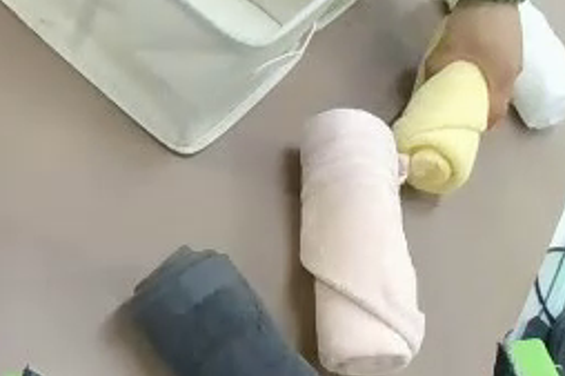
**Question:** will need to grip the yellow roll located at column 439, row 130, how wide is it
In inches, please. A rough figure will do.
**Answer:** 3in or so.

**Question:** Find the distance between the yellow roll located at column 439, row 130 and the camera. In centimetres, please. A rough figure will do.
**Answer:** Around 69cm.

